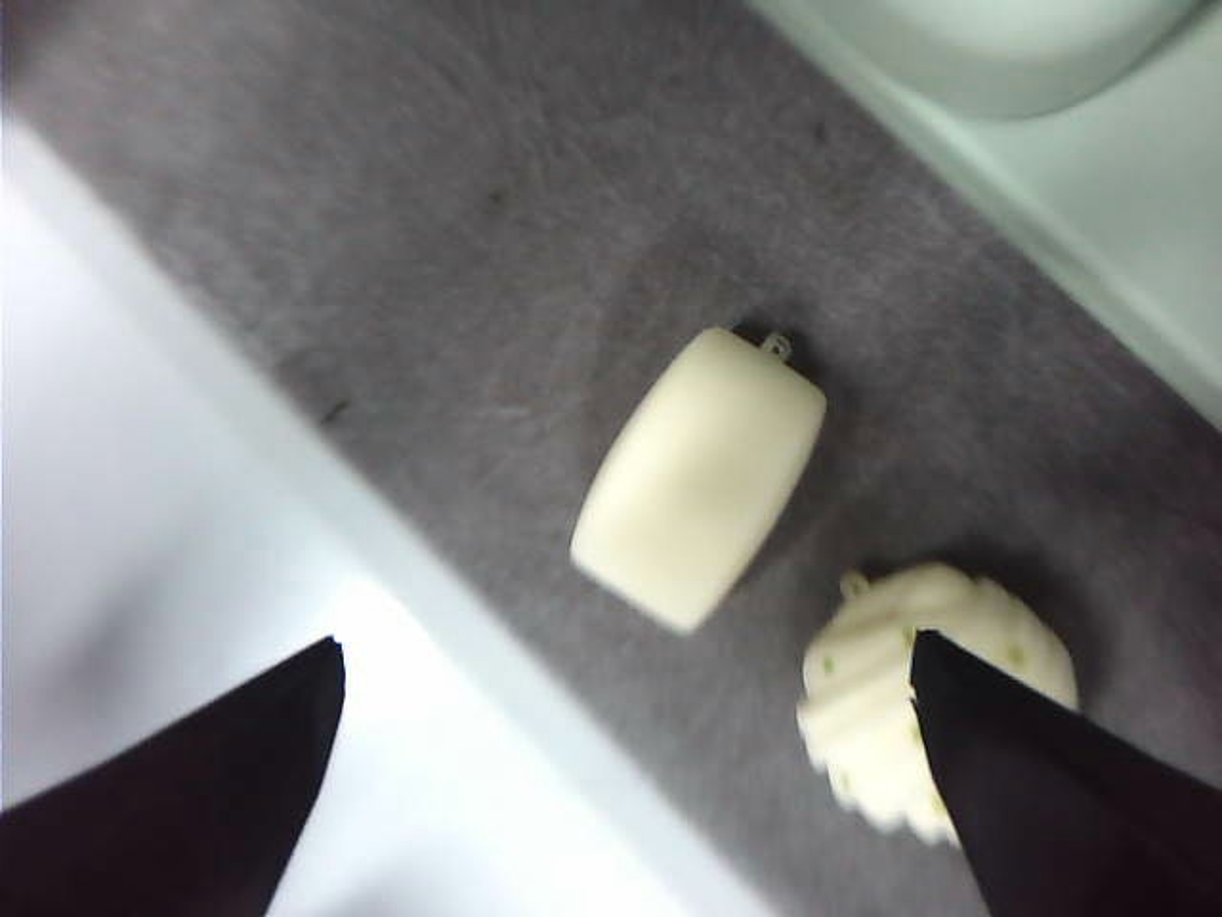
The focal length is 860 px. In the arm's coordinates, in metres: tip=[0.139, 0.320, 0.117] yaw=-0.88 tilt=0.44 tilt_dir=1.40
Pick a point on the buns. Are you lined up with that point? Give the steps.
Buns: at (701, 480)
Where the gripper would land: (708, 589)
Gap right in the image ≈ -0.001 m
Gap up in the image ≈ 0.023 m
Image right, in the arm's axes = (cos(yaw), sin(yaw)) = (cos(-0.88), sin(-0.88)) = (0.637, -0.771)
Image up, in the arm's axes = (-sin(yaw), cos(yaw)) = (0.771, 0.637)
Move = gap right * image right + gap up * image up = -0.001 * (0.637, -0.771) + 0.023 * (0.771, 0.637) = (0.017, 0.015) m
New position = tip + move = (0.139, 0.320) + (0.017, 0.015) = (0.156, 0.335) m
Distance to move = sqrt(0.017^2 + 0.015^2) = 0.023 m
Lined up (within 0.02 m)? 0.023 >= 0.02, so no
